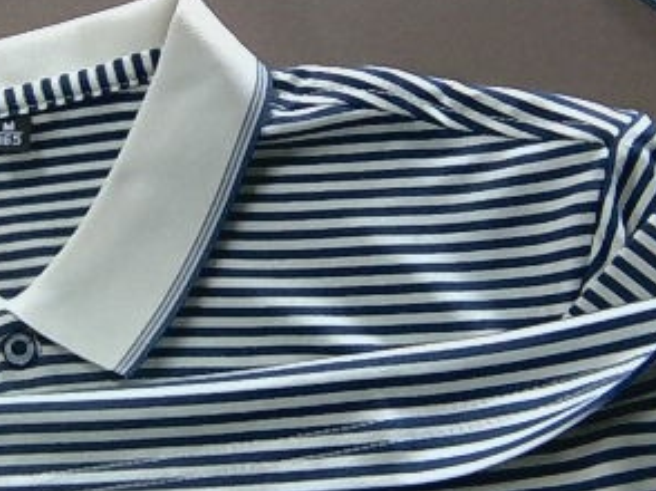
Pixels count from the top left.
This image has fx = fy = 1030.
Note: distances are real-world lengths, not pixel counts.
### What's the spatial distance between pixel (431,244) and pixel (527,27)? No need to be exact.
Roughly 8 centimeters.

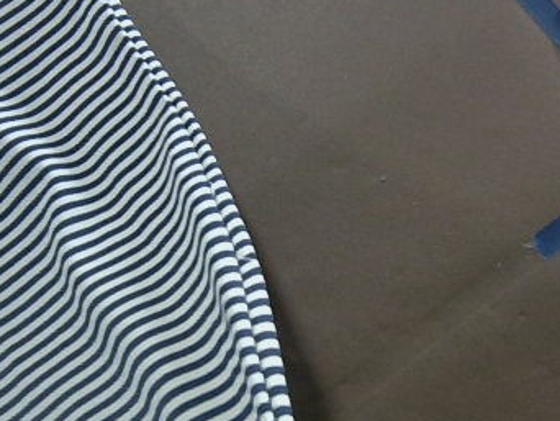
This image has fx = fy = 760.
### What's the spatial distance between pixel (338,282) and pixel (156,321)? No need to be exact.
Roughly 7 centimeters.

